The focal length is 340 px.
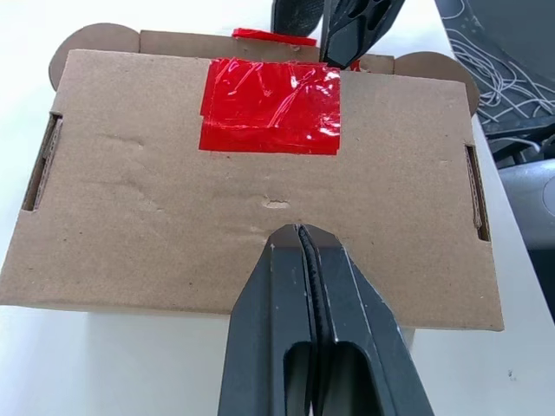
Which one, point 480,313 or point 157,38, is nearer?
point 480,313

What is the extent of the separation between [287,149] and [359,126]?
0.03 meters

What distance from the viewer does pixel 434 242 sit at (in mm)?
105

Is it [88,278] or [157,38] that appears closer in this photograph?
[88,278]

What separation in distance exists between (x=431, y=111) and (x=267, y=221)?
0.07 meters

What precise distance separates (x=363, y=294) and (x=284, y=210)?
0.150ft

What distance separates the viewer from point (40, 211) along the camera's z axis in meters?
0.10

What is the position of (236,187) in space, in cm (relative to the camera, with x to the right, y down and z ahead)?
(-1.2, -0.7, 10.9)

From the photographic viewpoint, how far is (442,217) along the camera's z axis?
0.356 ft

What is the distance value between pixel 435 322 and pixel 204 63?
0.12 m

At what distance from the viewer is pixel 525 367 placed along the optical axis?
12.7 centimetres

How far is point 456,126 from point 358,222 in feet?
0.17

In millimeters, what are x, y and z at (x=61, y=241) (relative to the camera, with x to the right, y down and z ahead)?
(-63, 10, 100)

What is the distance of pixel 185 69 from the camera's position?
0.404 feet

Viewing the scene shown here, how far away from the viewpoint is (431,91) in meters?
0.12

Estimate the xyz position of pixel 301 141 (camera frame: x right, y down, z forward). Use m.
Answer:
(0.009, -0.023, 0.116)

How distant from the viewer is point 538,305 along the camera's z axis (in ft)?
0.43

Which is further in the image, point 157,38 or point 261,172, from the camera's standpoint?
point 157,38

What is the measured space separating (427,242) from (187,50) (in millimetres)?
129

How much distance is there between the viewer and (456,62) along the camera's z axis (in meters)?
0.17

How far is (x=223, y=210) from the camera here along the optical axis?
0.348ft
